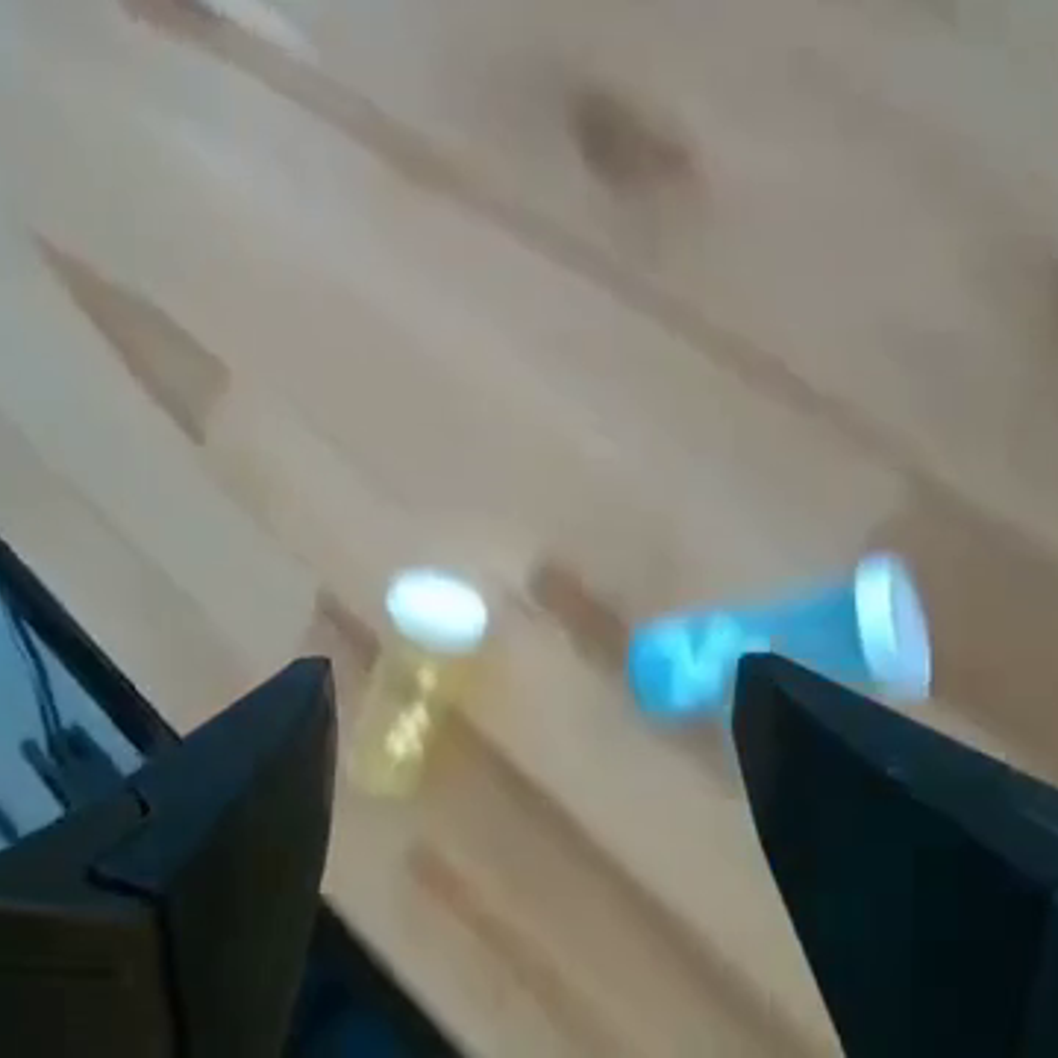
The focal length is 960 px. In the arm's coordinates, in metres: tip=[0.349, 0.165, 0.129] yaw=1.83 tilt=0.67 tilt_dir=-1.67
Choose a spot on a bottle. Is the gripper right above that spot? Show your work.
Bottle: at (418, 686)
Where the gripper would land: (859, 545)
Gap right in the picture: about -0.123 m
Gap up in the picture: about -0.054 m
Picture right, in the arm's axes = (cos(yaw), sin(yaw)) = (cos(1.83), sin(1.83)) = (-0.256, 0.967)
Picture up, in the arm's axes = (-sin(yaw), cos(yaw)) = (-0.967, -0.256)
Move = gap right * picture right + gap up * picture up = -0.123 * (-0.256, 0.967) + (-0.054) * (-0.967, -0.256) = (0.084, -0.105) m
Goal = tip + move = (0.349, 0.165) + (0.084, -0.105) = (0.433, 0.060) m
Distance to move = sqrt(0.084^2 + (-0.105)^2) = 0.134 m
Lined up (within 0.02 m)? 0.134 >= 0.02, so no
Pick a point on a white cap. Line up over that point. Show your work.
White cap: at (436, 606)
Where the gripper would land: (859, 545)
Gap right in the picture: about -0.106 m
Gap up in the picture: about -0.025 m
Picture right, in the arm's axes = (cos(yaw), sin(yaw)) = (cos(1.83), sin(1.83)) = (-0.256, 0.967)
Picture up, in the arm's axes = (-sin(yaw), cos(yaw)) = (-0.967, -0.256)
Move = gap right * picture right + gap up * picture up = -0.106 * (-0.256, 0.967) + (-0.025) * (-0.967, -0.256) = (0.051, -0.096) m
Goal = tip + move = (0.349, 0.165) + (0.051, -0.096) = (0.400, 0.069) m
Distance to move = sqrt(0.051^2 + (-0.096)^2) = 0.109 m
Already lined up (within 0.02 m)? 0.109 >= 0.02, so no
